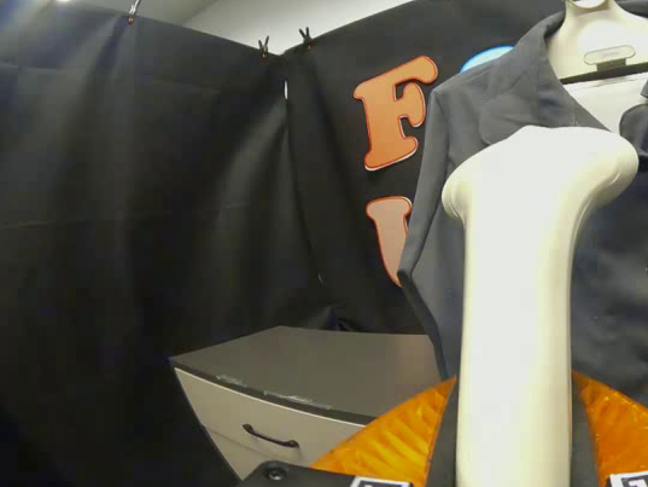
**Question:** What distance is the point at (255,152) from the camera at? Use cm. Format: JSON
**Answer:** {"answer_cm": 126.5}

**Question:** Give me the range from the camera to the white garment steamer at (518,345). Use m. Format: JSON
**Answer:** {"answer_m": 0.100}

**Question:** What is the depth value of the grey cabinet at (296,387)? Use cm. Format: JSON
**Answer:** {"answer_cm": 52.6}

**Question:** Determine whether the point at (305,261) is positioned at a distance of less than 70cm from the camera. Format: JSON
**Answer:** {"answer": false}

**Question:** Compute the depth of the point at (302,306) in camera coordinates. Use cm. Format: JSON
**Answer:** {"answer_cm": 127.8}

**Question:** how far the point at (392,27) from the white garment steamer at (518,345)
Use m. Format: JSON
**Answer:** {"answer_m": 1.300}

